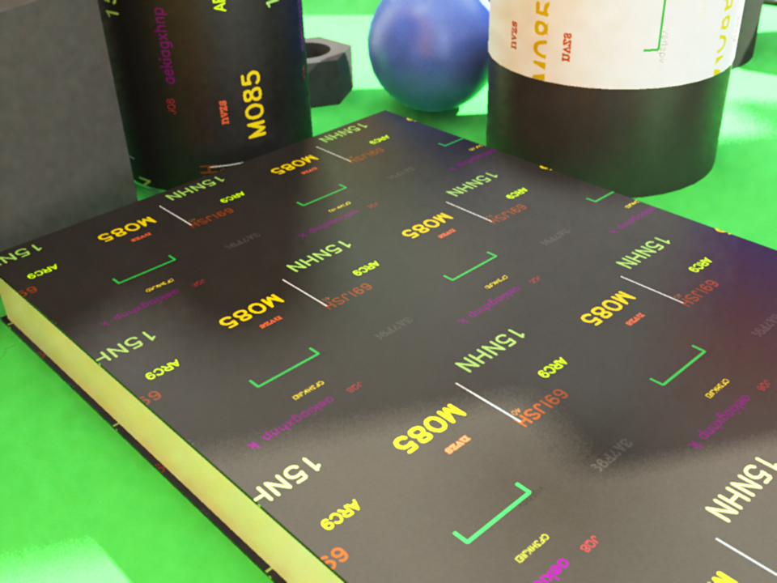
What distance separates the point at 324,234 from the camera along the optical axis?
0.25 meters

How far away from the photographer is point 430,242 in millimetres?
247

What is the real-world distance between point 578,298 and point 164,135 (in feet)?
0.53

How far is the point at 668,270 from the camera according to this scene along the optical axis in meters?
0.23

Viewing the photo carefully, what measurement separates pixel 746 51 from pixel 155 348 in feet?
1.11

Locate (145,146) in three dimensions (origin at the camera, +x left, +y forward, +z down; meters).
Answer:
(0.086, 0.311, -0.051)

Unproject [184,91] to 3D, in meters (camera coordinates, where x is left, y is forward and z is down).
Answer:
(0.068, 0.295, -0.067)

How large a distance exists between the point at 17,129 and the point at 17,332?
61 mm

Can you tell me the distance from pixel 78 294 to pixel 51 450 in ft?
0.14

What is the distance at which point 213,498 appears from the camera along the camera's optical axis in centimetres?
18.7

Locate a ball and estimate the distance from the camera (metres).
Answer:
(430,51), 0.351 metres

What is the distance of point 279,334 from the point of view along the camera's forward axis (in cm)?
21.1

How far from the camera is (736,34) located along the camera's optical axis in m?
0.30

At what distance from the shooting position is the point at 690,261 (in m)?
0.23

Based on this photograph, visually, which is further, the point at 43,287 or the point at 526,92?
the point at 526,92

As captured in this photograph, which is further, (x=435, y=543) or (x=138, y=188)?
(x=138, y=188)

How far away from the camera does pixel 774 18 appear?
0.49 m
